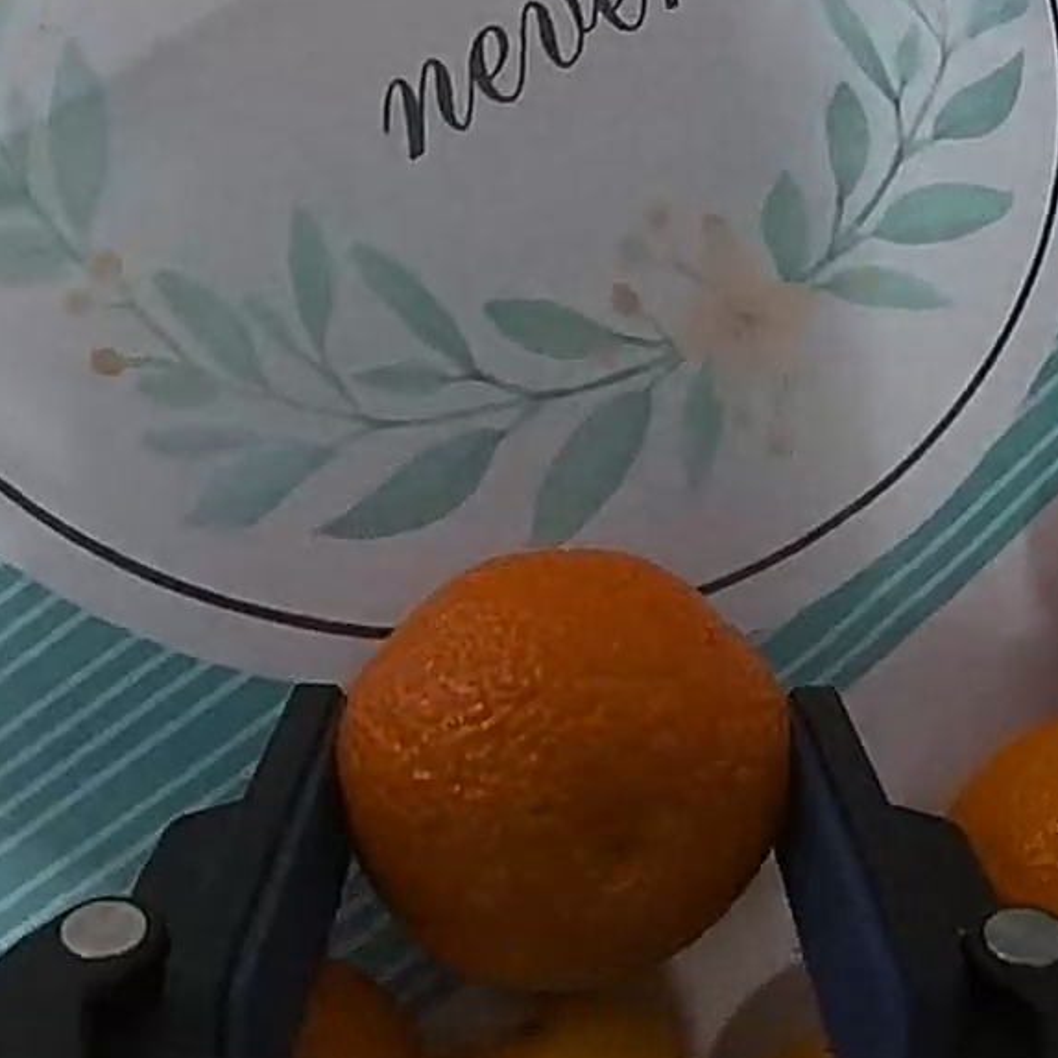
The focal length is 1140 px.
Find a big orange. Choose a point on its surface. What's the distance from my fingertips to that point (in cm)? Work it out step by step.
Where the fingertips would meet: at (544, 728), depth ≈ 13.1 cm
Big orange: at (558, 750), depth ≈ 9.4 cm
Forward = object depth − fingertip depth = 9.4 − 13.1 = -3.7 cm
Right of the fingertips ≈ 0.1 cm
Down from the fingertips ≈ -0.8 cm
Distance = √(forward² + right² + down²) = √((-3.7)² + 0.1² + (-0.8)²) = 3.8 cm
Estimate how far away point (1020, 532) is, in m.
0.146
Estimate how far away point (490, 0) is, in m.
0.144
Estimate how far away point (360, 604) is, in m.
0.130
